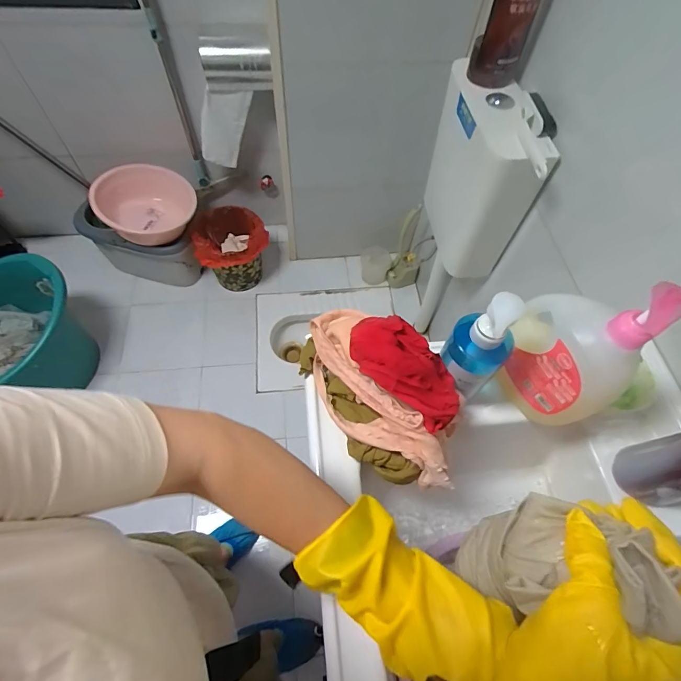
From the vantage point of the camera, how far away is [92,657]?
198 mm

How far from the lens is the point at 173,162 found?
1.61m

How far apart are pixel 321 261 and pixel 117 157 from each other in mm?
932

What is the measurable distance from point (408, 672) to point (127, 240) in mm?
1607

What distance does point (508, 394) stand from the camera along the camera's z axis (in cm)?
52.4

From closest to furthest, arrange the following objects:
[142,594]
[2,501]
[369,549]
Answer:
[2,501]
[142,594]
[369,549]

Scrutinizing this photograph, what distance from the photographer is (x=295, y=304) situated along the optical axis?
170.3 cm

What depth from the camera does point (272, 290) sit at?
1737 millimetres

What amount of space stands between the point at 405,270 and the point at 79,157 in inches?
54.90

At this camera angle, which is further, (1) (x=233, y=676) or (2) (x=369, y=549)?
(1) (x=233, y=676)

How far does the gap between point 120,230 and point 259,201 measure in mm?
648

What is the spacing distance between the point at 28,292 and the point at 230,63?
1073 mm

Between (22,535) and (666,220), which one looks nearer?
(22,535)

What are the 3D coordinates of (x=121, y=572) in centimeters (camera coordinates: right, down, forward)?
(-13.6, 14.4, 23.9)

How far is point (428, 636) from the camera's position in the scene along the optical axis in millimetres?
308

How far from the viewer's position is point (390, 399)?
0.44 meters

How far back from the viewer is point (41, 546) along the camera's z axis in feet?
0.68

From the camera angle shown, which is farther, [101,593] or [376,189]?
[376,189]

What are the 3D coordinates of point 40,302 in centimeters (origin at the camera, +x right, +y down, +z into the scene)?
(-112.8, -14.3, 145.2)

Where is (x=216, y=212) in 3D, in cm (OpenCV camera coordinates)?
(-51.7, -53.4, 160.8)

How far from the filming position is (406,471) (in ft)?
1.48

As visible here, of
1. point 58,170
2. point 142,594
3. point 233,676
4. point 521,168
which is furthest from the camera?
point 58,170

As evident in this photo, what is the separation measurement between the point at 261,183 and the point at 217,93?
47.8cm
